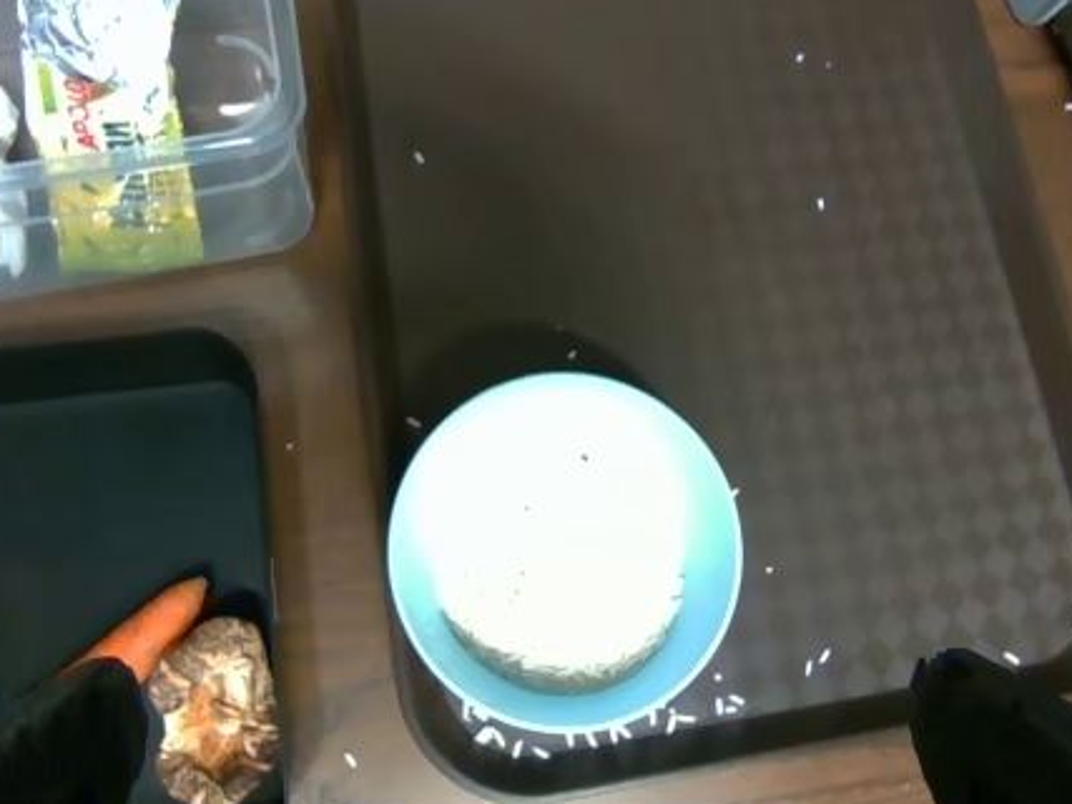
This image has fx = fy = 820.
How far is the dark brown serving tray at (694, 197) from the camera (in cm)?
35.9
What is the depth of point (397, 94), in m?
0.356
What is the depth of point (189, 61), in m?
0.347
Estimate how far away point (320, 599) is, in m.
0.309
